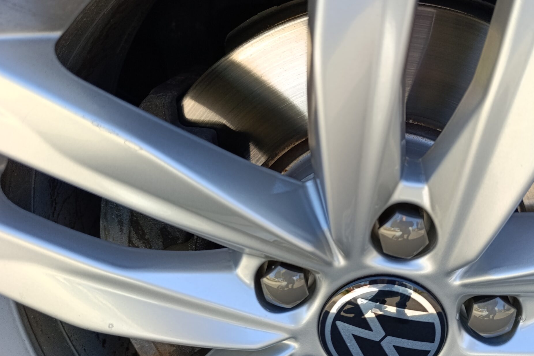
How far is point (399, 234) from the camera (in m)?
0.230
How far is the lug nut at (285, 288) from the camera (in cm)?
25.5
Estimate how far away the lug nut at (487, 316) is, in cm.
25.6
